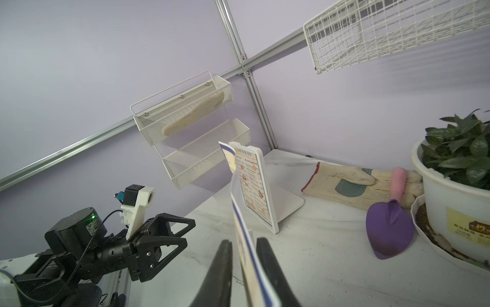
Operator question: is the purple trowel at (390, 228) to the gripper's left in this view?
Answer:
no
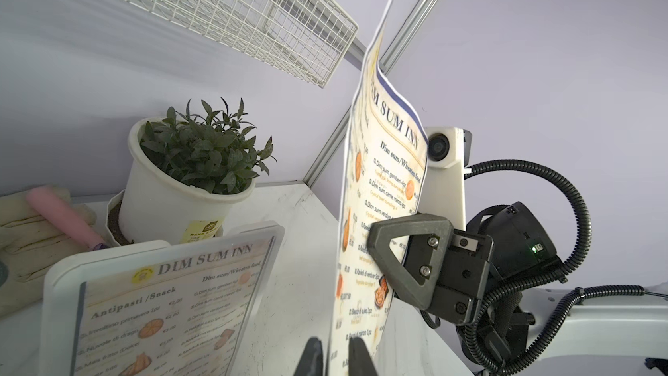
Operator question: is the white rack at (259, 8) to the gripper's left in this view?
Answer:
yes
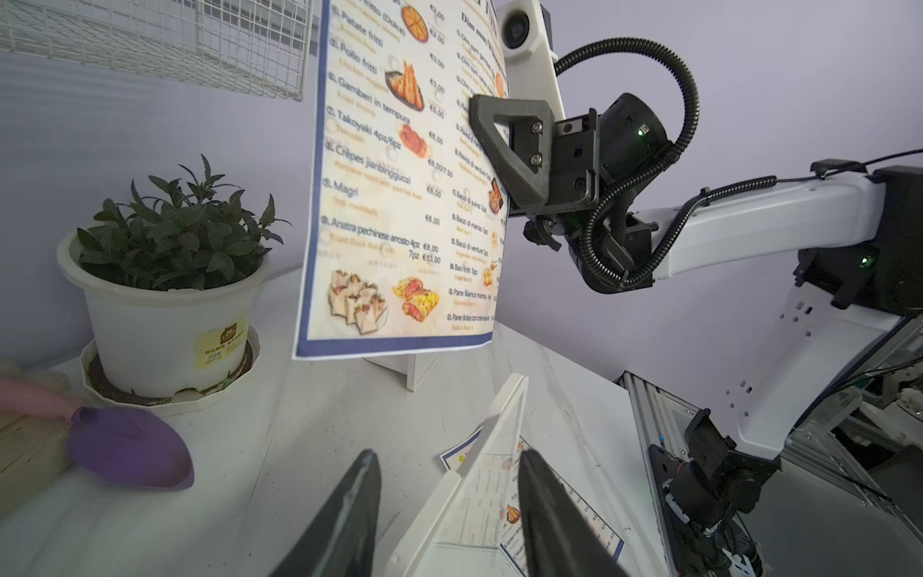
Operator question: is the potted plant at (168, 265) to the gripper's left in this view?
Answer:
yes
